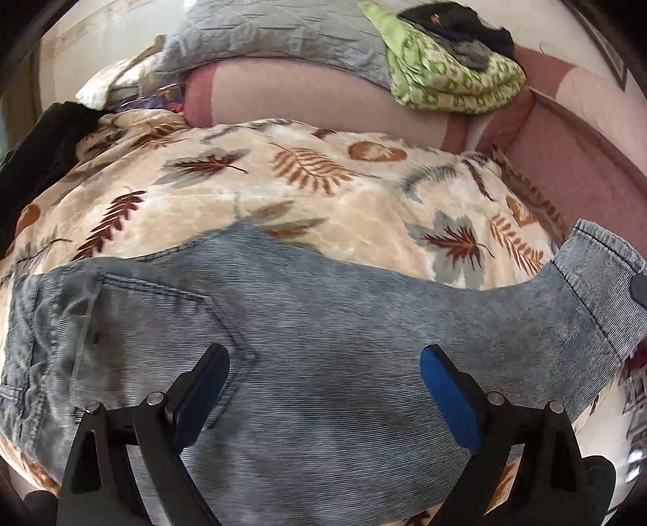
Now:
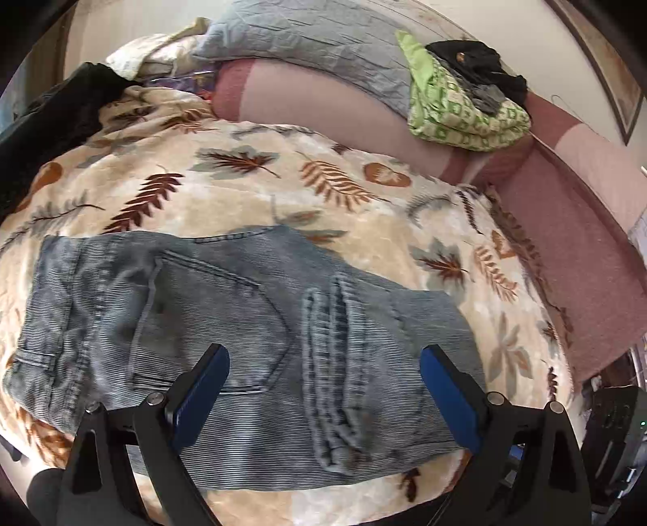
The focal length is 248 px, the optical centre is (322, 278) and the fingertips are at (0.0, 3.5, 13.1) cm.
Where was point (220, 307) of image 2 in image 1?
[159, 330]
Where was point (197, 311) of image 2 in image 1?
[134, 338]
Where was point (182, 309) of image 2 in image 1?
[119, 337]
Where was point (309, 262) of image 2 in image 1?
[270, 261]
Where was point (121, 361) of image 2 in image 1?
[64, 396]
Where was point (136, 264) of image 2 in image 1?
[81, 293]
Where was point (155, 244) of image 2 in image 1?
[96, 270]
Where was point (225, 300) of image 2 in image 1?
[164, 321]
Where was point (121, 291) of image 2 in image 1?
[65, 324]
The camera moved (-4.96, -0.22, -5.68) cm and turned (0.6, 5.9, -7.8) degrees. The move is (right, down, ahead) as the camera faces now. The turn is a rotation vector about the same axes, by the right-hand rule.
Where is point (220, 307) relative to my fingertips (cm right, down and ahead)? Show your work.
Same point in image 1: (159, 330)
Lens distortion: too large to triangulate
Depth ≈ 18.5 cm
Right of the camera ≈ -8.1 cm
Down from the camera ≈ 2.4 cm
Offset = (right, down, depth) − fingertips = (-8.1, 2.4, 18.5) − (0.0, 3.5, 13.1) = (-8.1, -1.1, 5.4) cm
Would the fingertips close on that exact spot? no
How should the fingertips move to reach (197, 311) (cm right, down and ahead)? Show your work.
Same point in image 1: (134, 338)
Lens distortion: too large to triangulate
Depth ≈ 17.2 cm
Right of the camera ≈ -9.6 cm
Down from the camera ≈ 2.6 cm
Offset = (right, down, depth) − fingertips = (-9.6, 2.6, 17.2) − (0.0, 3.5, 13.1) = (-9.6, -0.9, 4.1) cm
Would the fingertips close on that exact spot? no
